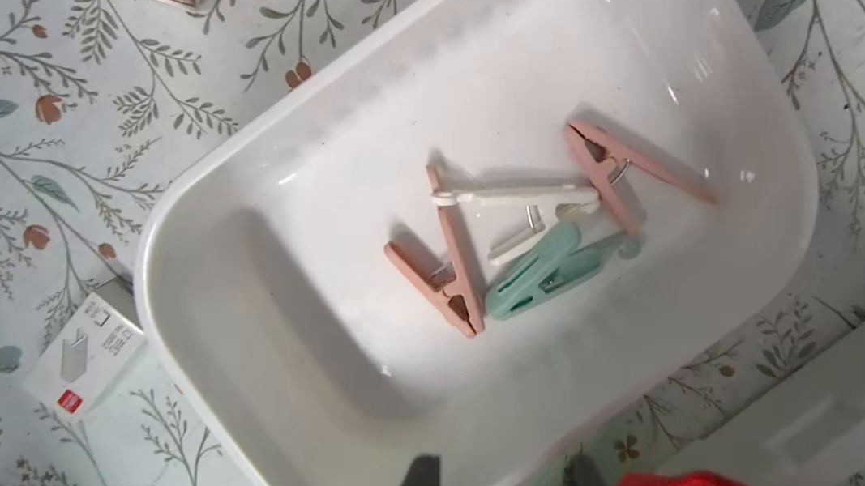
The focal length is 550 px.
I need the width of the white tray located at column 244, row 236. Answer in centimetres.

Something like 16.1 cm.

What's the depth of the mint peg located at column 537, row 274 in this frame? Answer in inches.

Roughly 9.8 in from the viewpoint.

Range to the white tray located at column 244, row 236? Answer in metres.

It's roughly 0.251 m from the lens.

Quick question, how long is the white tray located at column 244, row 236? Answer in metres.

I make the white tray located at column 244, row 236 about 0.241 m.

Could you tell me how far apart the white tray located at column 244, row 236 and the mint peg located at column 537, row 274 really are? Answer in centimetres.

The distance is about 13.6 cm.

